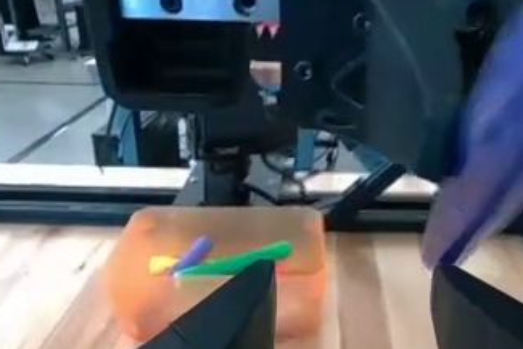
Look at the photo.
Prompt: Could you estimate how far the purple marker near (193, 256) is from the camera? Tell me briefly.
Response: 49.0 centimetres from the camera.

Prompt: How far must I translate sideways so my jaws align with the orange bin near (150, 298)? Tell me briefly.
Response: Looks like 14.9 centimetres left.

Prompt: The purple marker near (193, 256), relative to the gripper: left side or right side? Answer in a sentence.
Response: The answer is left.

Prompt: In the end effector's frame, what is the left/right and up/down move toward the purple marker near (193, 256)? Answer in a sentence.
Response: Go 12.7 centimetres left and 16.2 centimetres down.

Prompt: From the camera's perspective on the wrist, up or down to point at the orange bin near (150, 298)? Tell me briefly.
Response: Down in the wrist-cam view.

